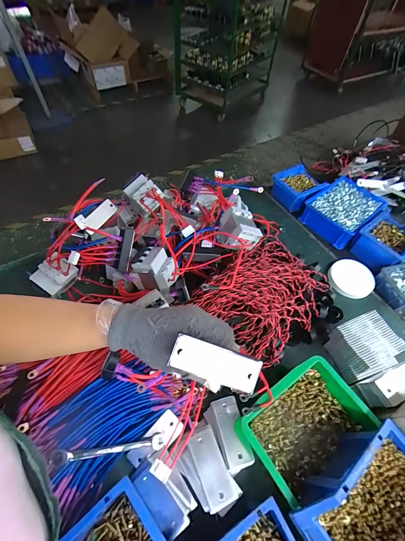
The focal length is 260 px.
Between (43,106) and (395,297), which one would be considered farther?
(43,106)

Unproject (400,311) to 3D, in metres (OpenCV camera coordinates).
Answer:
(0.449, 0.092, 0.583)

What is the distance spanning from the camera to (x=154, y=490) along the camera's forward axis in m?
0.38

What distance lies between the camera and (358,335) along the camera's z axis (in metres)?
0.45

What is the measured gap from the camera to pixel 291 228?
28.01 inches

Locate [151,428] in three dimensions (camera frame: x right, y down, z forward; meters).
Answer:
(-0.082, 0.253, 0.411)

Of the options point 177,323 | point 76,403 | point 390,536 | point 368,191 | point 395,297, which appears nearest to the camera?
point 177,323

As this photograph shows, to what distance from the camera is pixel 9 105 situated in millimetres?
1758

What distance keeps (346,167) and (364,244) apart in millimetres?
360

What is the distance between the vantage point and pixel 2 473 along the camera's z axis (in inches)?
8.07

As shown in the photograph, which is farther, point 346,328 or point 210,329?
point 346,328

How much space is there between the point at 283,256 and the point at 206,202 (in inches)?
8.93

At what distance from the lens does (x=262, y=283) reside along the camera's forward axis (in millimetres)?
461

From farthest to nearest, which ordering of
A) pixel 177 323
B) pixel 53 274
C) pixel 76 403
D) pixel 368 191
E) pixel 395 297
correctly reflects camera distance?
pixel 368 191
pixel 395 297
pixel 53 274
pixel 76 403
pixel 177 323

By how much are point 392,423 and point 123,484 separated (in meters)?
0.38

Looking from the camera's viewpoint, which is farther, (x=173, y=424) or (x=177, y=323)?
(x=173, y=424)

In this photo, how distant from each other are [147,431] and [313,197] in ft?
2.19

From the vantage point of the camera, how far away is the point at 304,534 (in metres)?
0.31

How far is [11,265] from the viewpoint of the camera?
0.57 meters

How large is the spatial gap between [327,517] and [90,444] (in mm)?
329

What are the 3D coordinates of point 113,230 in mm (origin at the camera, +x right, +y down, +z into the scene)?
(-181, -82, 525)

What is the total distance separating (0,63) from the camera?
179.4cm

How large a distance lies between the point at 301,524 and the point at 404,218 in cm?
82.0
